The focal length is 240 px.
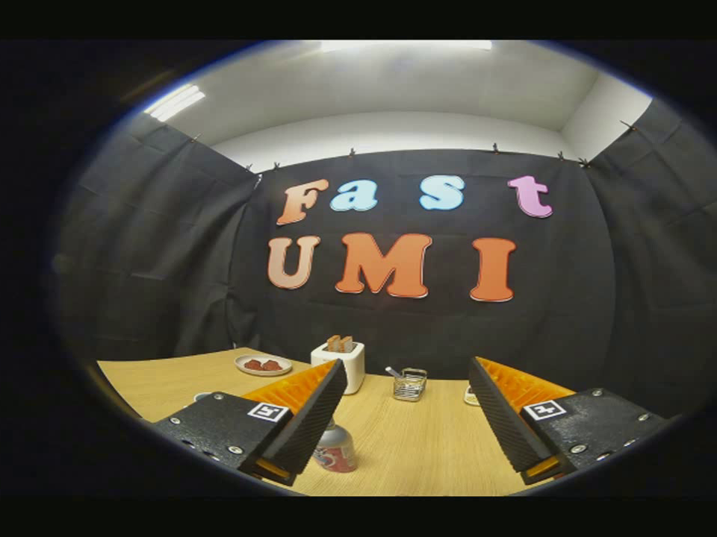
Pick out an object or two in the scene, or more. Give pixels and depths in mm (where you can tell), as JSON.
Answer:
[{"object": "bottle", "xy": [335, 450]}, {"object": "plate", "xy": [263, 365], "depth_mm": 791}, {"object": "white toaster", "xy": [349, 359]}, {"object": "small wire basket", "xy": [410, 385]}, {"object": "wooden table", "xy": [425, 447], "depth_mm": 342}]

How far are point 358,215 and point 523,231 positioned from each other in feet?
2.29

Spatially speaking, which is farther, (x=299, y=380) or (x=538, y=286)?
(x=538, y=286)

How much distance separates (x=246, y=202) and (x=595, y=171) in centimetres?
187.4

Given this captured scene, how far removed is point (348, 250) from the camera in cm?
102.4

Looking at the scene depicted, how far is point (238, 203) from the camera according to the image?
1205 mm

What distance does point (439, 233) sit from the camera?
91.4cm

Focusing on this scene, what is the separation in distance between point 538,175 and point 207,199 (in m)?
1.62

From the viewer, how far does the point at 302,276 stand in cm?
107.3

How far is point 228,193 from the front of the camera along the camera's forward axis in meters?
1.16

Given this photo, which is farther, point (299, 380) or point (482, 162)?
point (482, 162)

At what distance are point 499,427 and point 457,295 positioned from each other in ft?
2.74

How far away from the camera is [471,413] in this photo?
0.48 meters

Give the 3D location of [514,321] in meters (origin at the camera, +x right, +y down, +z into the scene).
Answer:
(0.570, 0.224, 0.753)

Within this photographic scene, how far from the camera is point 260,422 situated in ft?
0.21

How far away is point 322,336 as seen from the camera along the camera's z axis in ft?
3.26

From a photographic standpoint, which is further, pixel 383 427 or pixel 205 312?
pixel 205 312

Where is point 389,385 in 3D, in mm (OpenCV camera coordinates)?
(91, 457, 742)
